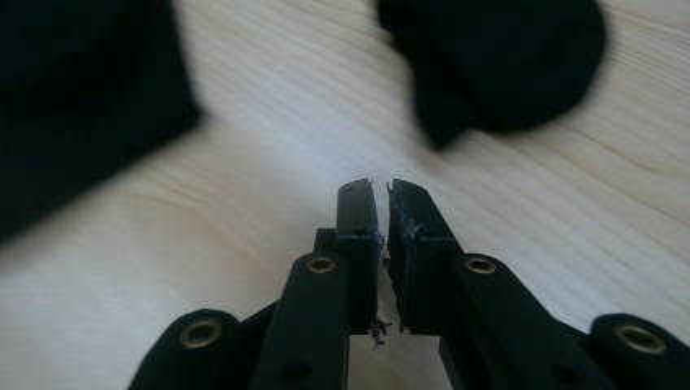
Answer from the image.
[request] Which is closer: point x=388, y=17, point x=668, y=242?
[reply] Point x=668, y=242
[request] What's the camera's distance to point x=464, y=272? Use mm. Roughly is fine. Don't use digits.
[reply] Sixty-nine millimetres
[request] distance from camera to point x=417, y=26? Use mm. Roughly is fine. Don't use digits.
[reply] One hundred thirty-seven millimetres
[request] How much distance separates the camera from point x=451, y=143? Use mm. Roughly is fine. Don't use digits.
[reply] One hundred thirty-three millimetres
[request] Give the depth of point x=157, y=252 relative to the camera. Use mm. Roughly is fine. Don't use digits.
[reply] One hundred sixteen millimetres
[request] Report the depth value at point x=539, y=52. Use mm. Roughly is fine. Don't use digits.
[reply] One hundred thirty millimetres
